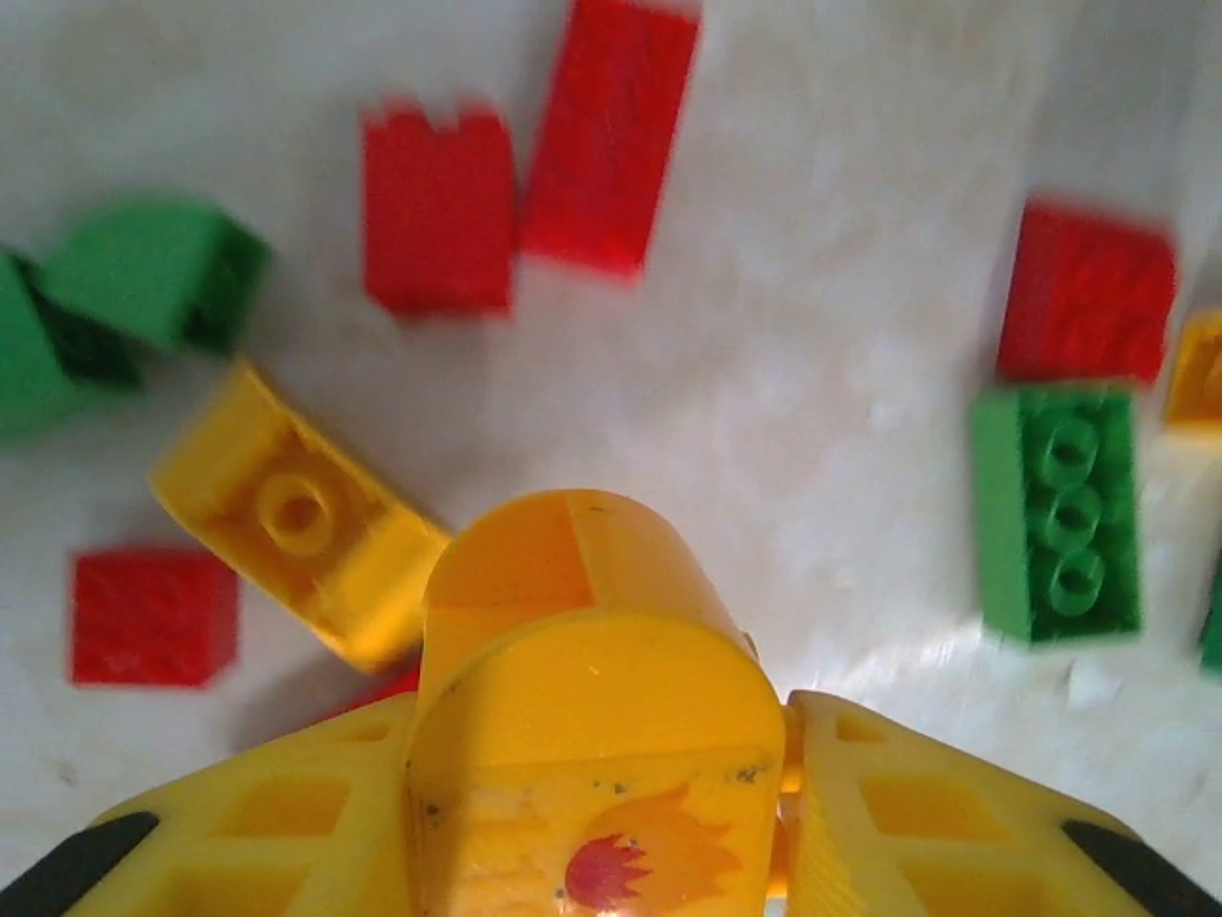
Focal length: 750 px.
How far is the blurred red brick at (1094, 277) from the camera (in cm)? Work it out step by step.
Actual size ≈ 4.4 cm
Edge pixels: (1075, 378), (1107, 213)
Size in the image = √((1107 − 1075)² + (378 − 213)²) = 168 px
Distance from the camera = focal length × actual size ÷ size in the image = 750 × 4.4 ÷ 168 = 19.6 cm
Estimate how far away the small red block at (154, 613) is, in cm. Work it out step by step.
Actual size ≈ 3.3 cm
Edge pixels: (154, 545), (154, 686)
Size in the image = 686 − 545 = 141 px
Distance from the camera = focal length × actual size ÷ size in the image = 750 × 3.3 ÷ 141 = 17.6 cm
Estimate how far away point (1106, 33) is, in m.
0.20
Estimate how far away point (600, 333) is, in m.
0.20
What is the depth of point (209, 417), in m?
0.15
